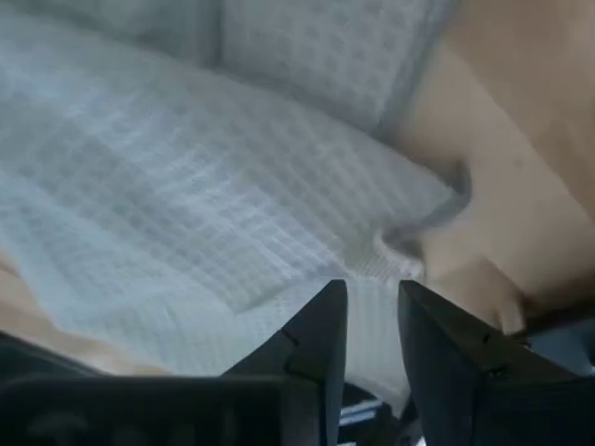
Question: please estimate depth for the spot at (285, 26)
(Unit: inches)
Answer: The spot at (285, 26) lies at roughly 4.7 inches from the camera.

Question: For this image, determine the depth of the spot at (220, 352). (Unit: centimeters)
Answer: Relative to the camera, the spot at (220, 352) sits at a depth of 26.9 centimeters.

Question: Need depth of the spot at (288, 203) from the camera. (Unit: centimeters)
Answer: The spot at (288, 203) appears at a camera distance of 14.8 centimeters.

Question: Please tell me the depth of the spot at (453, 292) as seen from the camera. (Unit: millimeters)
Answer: The spot at (453, 292) lies at roughly 200 millimeters from the camera.

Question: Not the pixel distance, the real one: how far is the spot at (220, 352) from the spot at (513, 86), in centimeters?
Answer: The Euclidean distance from the spot at (220, 352) to the spot at (513, 86) measures 22.9 centimeters.

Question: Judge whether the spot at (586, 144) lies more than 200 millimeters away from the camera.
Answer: No.

